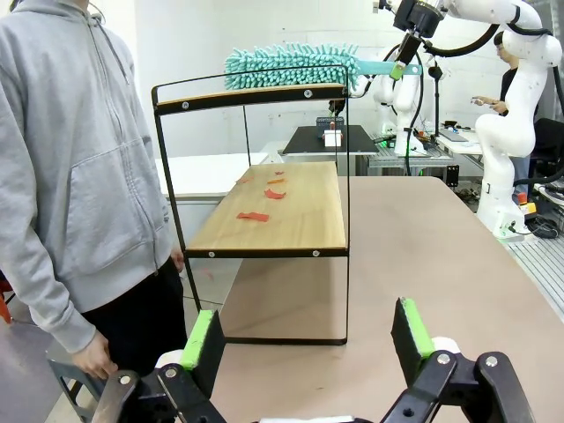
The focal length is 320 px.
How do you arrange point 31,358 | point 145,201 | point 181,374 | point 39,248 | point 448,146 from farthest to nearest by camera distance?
1. point 448,146
2. point 31,358
3. point 145,201
4. point 39,248
5. point 181,374

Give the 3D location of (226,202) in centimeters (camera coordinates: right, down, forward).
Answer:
(-9.2, -2.4, 51.9)

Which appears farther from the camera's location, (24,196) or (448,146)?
(448,146)

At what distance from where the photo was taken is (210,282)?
2.128 m

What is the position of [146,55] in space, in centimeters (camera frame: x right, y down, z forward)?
(-88.8, -105.5, 176.9)

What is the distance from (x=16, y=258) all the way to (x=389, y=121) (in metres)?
2.688

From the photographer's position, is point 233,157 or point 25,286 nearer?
point 25,286

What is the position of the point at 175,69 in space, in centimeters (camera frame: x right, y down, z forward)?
(-82.4, -113.7, 218.9)

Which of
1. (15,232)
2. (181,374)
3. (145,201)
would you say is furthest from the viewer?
(145,201)

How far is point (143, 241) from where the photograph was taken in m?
0.553

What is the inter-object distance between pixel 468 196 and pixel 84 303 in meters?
3.566

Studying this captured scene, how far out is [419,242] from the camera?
67.0cm

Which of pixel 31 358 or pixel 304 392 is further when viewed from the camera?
pixel 31 358

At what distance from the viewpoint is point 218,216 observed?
47.2 centimetres

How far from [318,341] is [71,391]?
1260mm

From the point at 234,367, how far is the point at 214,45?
11.024 feet

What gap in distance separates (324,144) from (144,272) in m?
1.739

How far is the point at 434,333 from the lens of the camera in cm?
42.0

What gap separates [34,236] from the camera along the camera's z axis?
34.7 cm

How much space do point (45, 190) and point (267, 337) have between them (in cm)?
40.0

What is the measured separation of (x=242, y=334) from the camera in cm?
45.9

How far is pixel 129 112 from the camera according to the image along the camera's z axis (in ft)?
1.750

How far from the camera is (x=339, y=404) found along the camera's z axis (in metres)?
0.334
